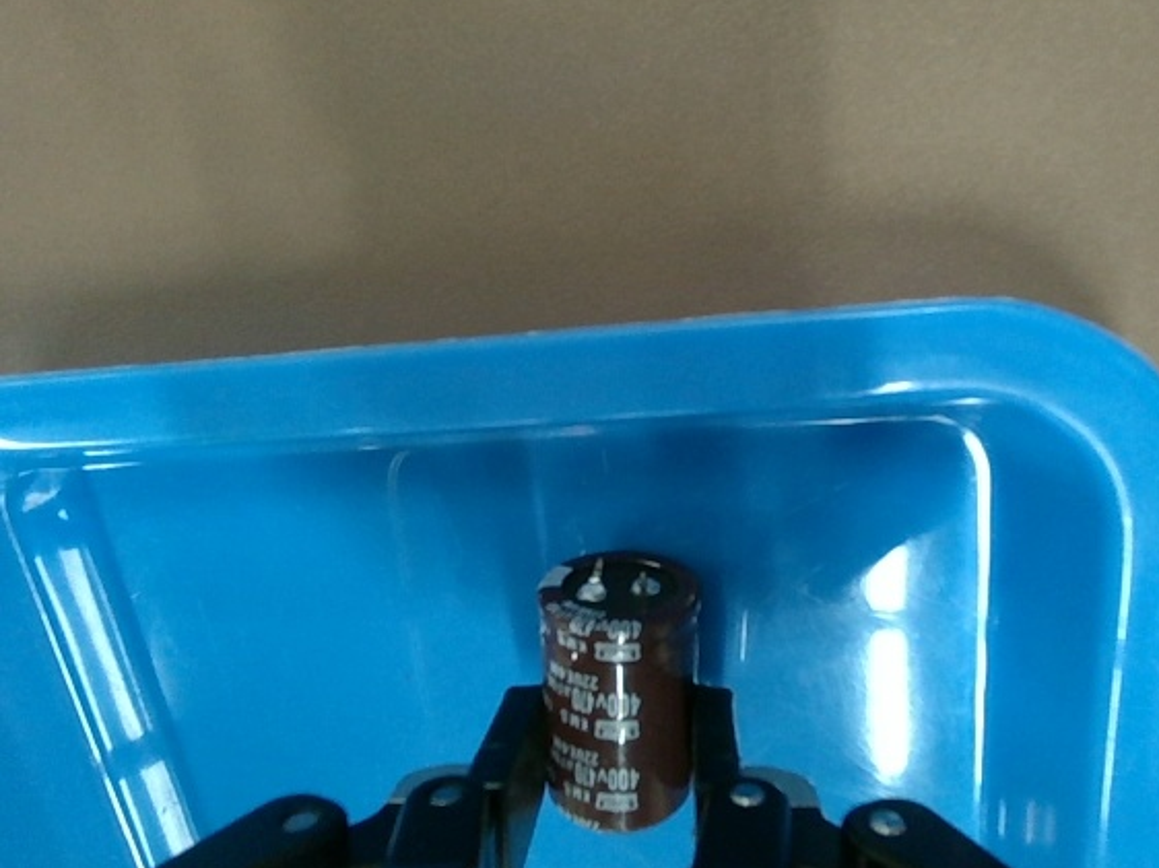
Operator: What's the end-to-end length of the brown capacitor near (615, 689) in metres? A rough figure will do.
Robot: 0.05
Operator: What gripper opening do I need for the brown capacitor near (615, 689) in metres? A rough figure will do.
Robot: 0.03
